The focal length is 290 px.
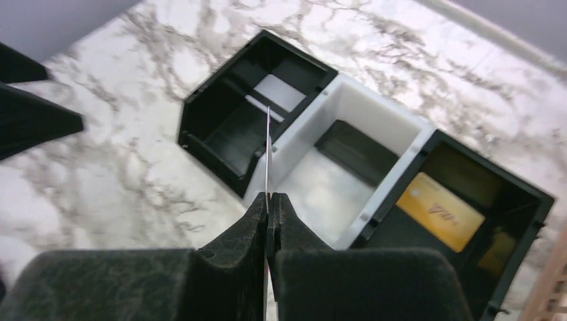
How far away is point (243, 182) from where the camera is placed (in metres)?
0.323

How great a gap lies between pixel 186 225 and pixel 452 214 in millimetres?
317

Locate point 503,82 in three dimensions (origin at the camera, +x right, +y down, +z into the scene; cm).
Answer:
(30.8, -11.3, 40.5)

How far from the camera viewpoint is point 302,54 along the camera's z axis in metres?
0.352

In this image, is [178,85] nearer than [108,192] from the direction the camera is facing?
No

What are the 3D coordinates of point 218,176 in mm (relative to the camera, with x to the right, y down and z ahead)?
(-81, 17, 347)

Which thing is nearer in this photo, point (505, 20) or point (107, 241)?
point (107, 241)

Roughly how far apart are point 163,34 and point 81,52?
5.63 inches

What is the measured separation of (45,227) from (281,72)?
37.1 cm

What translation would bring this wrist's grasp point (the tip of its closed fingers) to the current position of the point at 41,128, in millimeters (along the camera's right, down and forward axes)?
(-159, -41, 45)

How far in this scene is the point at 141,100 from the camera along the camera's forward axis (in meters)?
0.440

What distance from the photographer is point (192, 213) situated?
36.2 centimetres

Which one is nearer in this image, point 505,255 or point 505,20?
point 505,255

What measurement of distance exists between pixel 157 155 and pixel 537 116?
51.4 centimetres

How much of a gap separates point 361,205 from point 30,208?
433 mm

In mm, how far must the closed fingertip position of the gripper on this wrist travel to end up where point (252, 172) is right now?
165

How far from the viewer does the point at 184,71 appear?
456 millimetres

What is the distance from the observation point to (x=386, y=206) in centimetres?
26.7

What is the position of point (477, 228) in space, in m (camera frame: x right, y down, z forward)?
(0.217, 0.075, 0.326)

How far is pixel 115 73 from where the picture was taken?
1.531 ft

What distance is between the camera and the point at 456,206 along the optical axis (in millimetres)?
336

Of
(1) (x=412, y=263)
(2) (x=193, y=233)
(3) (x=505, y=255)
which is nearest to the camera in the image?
(1) (x=412, y=263)

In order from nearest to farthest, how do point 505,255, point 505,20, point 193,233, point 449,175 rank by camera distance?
point 505,255, point 449,175, point 193,233, point 505,20

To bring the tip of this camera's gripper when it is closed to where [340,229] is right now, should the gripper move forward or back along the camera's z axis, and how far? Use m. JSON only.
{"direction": "forward", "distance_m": 0.190}

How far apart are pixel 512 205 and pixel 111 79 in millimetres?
567

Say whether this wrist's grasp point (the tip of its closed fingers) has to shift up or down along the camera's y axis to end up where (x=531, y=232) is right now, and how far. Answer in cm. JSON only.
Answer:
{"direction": "down", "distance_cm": 4.3}

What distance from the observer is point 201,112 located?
0.360 m
